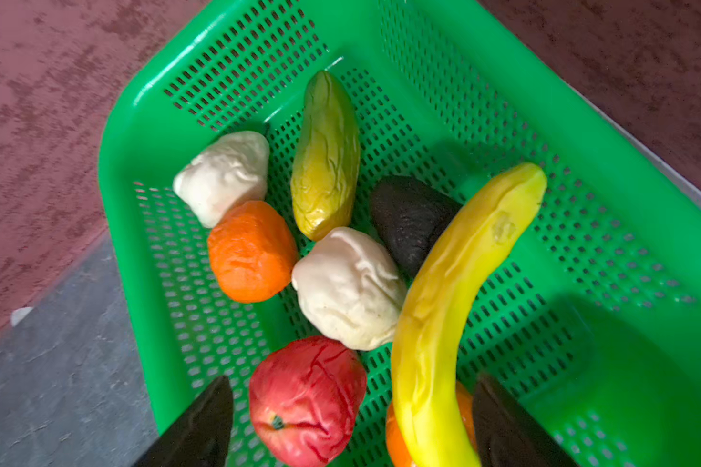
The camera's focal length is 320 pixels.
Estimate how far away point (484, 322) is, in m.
0.217
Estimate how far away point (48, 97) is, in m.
0.264
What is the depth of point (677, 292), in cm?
13.0
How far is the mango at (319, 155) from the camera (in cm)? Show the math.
Actual span ≈ 4.8 cm
Opposite edges: (296, 152), (360, 162)
Span in the image = √((360 - 296)² + (162 - 152)²) = 65 px
Distance from the camera = focal length · actual span / span in the image = 320 · 4.8 / 65 = 23.6 cm
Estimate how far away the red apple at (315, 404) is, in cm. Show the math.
Actual span ≈ 6.7 cm
Opposite edges: (250, 383), (356, 417)
Span in the image = √((356 - 250)² + (417 - 383)²) = 111 px
Distance from the camera = focal length · actual span / span in the image = 320 · 6.7 / 111 = 19.3 cm
